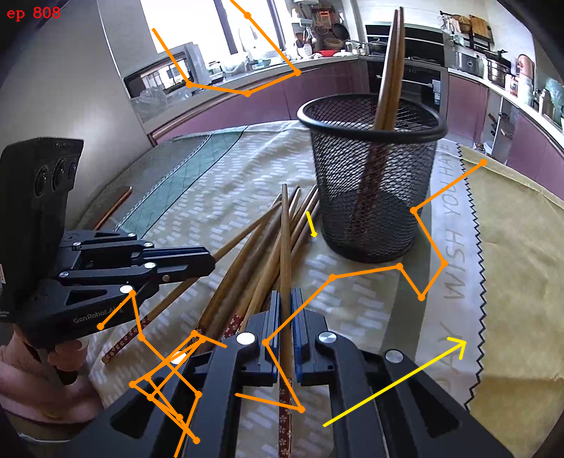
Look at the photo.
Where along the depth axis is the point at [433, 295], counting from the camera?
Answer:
11.7 cm
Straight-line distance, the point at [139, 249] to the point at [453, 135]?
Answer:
249.7 cm
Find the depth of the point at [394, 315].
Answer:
11.7 cm
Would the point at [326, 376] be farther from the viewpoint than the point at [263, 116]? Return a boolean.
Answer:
false
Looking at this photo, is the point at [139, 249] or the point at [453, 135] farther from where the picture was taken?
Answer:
the point at [453, 135]
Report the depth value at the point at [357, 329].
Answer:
11.8 cm
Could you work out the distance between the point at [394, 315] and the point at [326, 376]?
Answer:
7.4 cm
